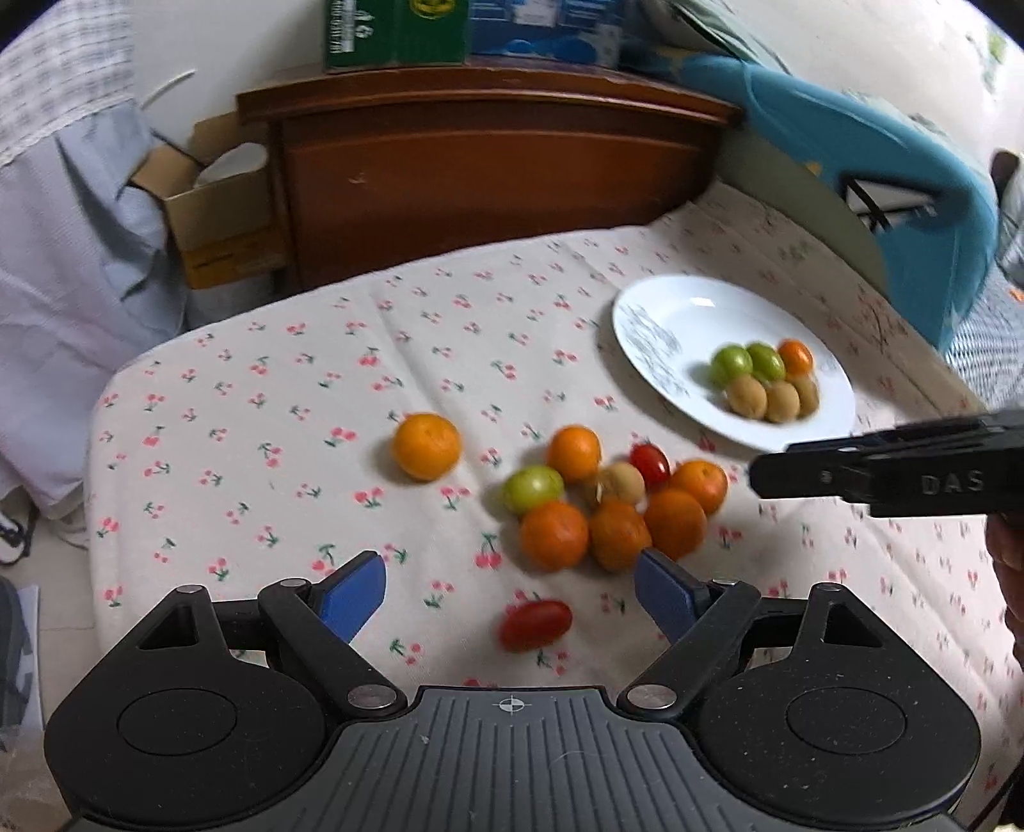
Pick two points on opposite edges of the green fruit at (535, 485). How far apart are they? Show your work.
True size ≈ 3.0 cm
Edges: (503, 500), (560, 475)
Size in the image = √((560 - 503)² + (500 - 475)²) = 62 px
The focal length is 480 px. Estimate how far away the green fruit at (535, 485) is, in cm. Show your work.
Depth = focal length · true size / size in the image = 480 · 3.0 / 62 = 23.2 cm
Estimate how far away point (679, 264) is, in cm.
43.9
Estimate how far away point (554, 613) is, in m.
0.19
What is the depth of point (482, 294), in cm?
35.8
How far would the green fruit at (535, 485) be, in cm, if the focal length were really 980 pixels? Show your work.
Depth = focal length · true size / size in the image = 980 · 3.0 / 62 = 47.4 cm
